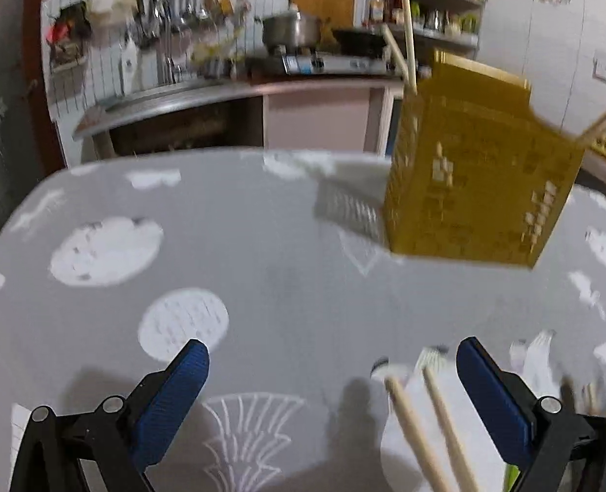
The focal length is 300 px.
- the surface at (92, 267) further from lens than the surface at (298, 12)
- no
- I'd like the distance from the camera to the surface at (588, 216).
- 0.320 m from the camera.
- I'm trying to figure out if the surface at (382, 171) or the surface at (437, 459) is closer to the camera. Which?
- That's the surface at (437, 459).
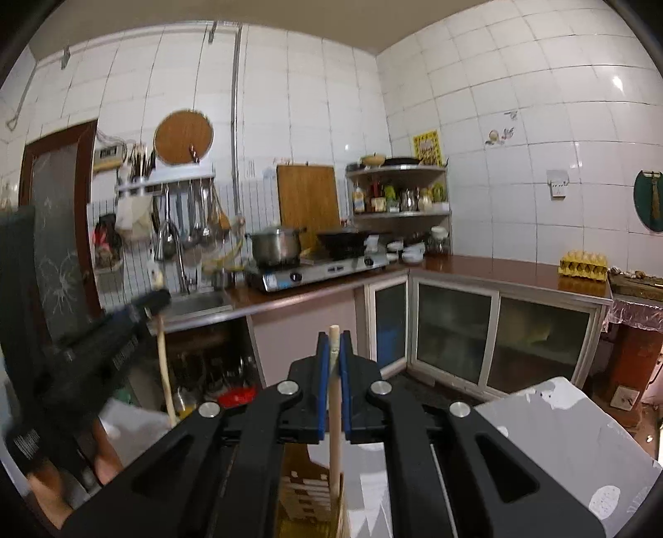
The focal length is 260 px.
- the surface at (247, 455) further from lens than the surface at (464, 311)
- no
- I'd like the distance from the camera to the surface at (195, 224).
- 1.242 m from the camera.
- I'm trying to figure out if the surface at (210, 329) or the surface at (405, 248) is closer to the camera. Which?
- That's the surface at (210, 329).
